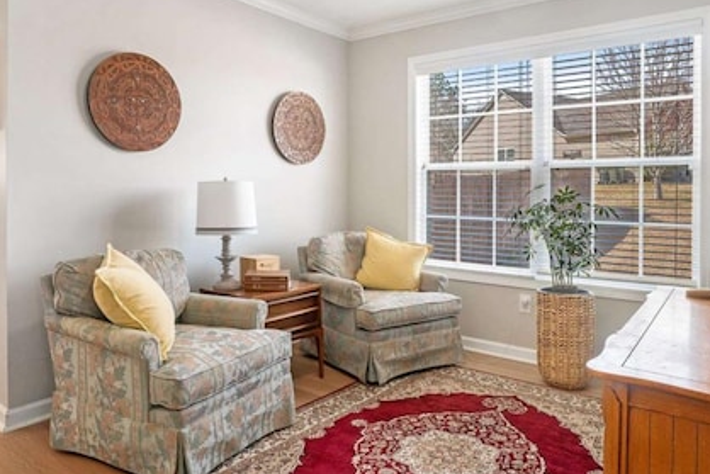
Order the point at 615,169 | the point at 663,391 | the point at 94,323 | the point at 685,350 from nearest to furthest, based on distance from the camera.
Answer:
the point at 663,391
the point at 685,350
the point at 94,323
the point at 615,169

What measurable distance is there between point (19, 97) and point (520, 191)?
3214 mm

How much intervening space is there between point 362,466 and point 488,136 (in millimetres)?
2591

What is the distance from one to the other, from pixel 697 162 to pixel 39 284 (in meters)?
3.77

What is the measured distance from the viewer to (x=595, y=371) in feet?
4.62

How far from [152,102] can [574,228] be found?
107 inches

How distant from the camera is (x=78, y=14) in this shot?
2696 millimetres

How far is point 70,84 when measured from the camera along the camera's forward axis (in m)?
2.69

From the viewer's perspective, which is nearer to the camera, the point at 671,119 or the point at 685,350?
the point at 685,350

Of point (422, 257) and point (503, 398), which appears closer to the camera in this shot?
point (503, 398)

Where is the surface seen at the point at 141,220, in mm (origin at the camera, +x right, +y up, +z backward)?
(-1269, 106, -3091)

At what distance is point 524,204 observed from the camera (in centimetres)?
388

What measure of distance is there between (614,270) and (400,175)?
1732 millimetres

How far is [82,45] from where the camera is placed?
2722 mm

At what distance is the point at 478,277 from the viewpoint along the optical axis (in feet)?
13.3

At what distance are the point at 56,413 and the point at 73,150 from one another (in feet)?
4.30

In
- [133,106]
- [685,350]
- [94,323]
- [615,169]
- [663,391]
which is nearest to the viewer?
[663,391]

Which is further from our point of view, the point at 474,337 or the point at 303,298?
the point at 474,337

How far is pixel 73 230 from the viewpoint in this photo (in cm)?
278

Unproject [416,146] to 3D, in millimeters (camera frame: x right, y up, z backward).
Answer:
(509, 753, -4319)

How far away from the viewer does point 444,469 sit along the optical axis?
2.37m

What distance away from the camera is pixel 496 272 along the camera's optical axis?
157 inches

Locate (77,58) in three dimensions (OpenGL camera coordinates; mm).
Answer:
(-1493, 959, -2709)
